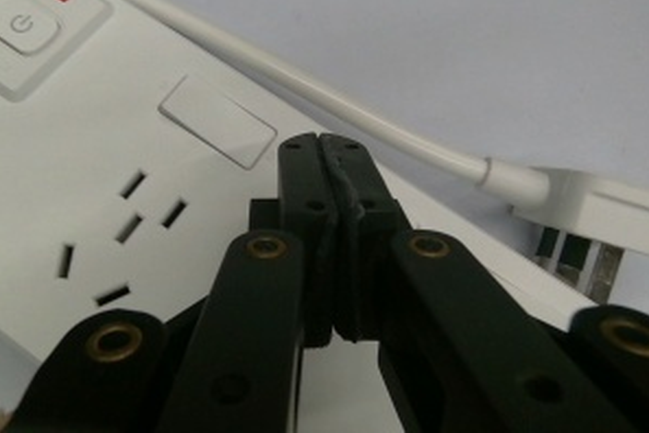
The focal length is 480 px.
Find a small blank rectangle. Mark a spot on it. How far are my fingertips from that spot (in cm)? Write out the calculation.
Where the fingertips would meet: pixel (328, 179), depth ≈ 11.2 cm
Small blank rectangle: pixel (217, 121), depth ≈ 12.5 cm
Forward = object depth − fingertip depth = 12.5 − 11.2 = 1.3 cm
Right of the fingertips ≈ -2.8 cm
Down from the fingertips ≈ -1.5 cm
Straight-line distance = √(forward² + right² + down²) = √(1.3² + (-2.8)² + (-1.5)²) = 3.4 cm
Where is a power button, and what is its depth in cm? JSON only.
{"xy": [22, 27], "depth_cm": 12.5}
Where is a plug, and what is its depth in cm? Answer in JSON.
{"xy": [612, 219], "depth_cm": 12.1}
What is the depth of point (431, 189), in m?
0.154
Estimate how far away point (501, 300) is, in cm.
6.1
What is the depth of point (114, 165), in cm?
11.8
